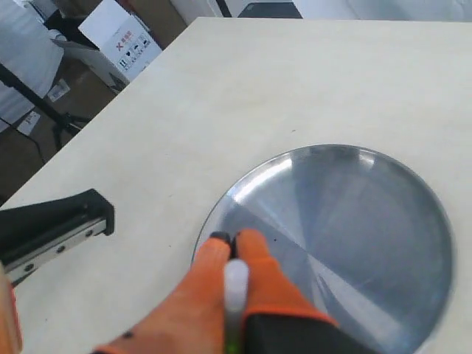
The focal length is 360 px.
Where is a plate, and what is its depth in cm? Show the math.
Pixel: (369, 222)
Opposite edges: (244, 177), (449, 291)
Span in pixels = √((449 − 244)² + (291 − 177)²) = 235 px
Real span ≈ 23.8 cm
Distance = focal length × real span / span in pixels = 360 × 23.8 / 235 = 36.5 cm
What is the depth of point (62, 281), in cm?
52.0
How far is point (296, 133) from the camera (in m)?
0.479
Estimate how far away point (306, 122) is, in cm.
48.3
